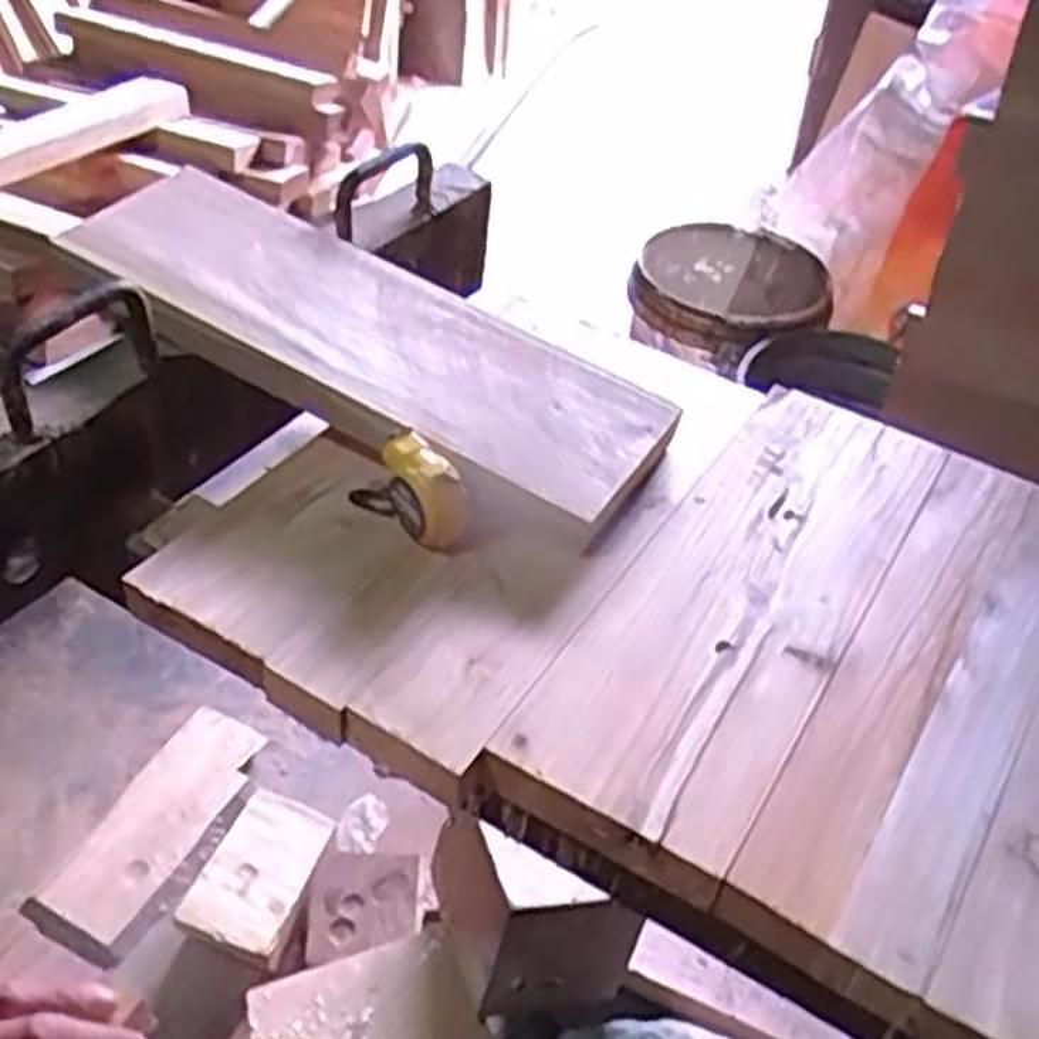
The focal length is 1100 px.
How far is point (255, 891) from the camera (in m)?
1.226
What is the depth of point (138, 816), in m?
1.331
